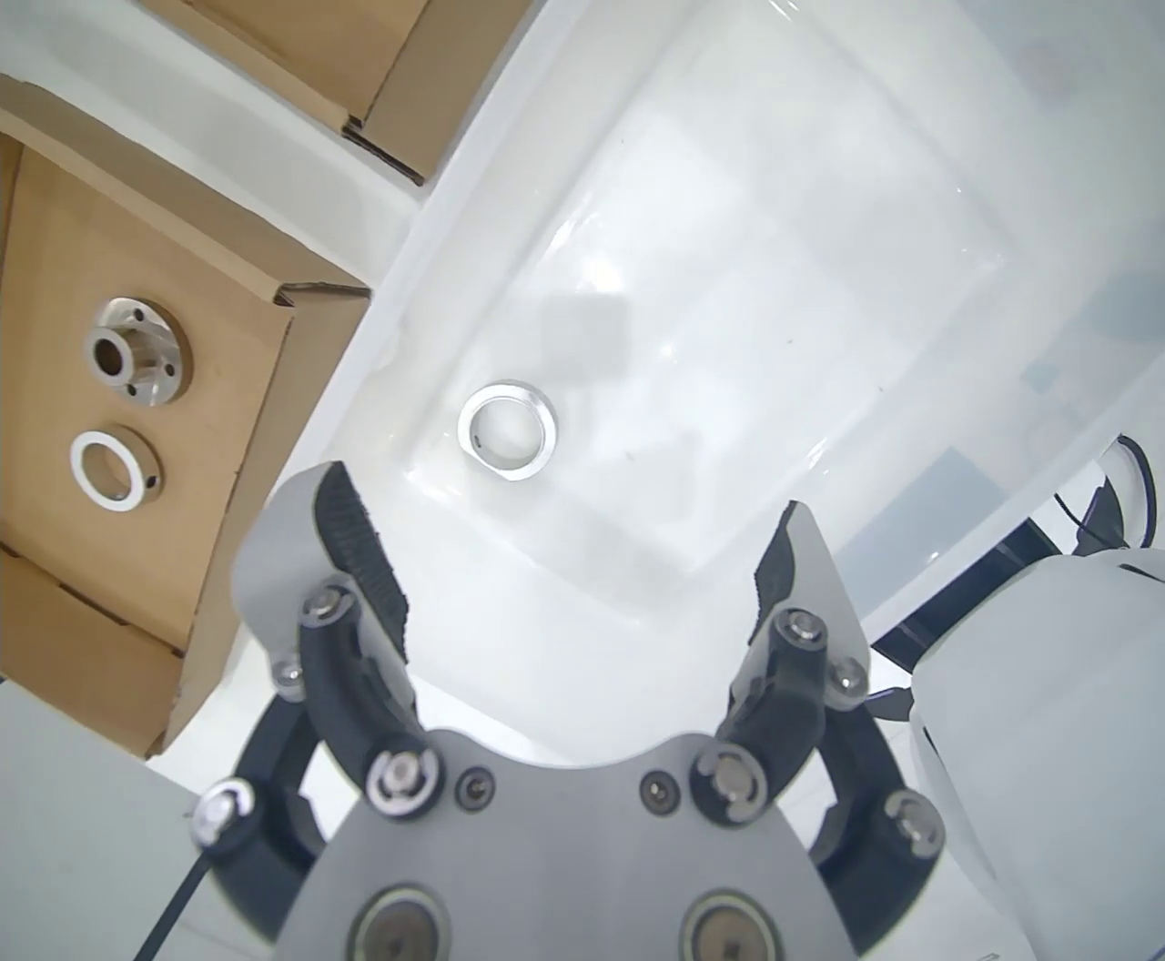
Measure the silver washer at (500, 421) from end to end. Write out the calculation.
Real size ≈ 4.9 cm
Opposite edges: (467, 399), (551, 455)
Size in the image = √((551 - 467)² + (455 - 399)²) = 101 px
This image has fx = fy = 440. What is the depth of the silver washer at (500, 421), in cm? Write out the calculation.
Depth = focal length × real size / size in the image = 440 × 4.9 / 101 = 21.3 cm
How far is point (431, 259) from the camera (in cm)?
20.0
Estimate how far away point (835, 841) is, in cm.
6.4
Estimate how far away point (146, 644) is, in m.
0.293
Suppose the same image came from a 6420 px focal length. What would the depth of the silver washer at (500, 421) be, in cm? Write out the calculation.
Depth = focal length × real size / size in the image = 6420 × 4.9 / 101 = 311.5 cm
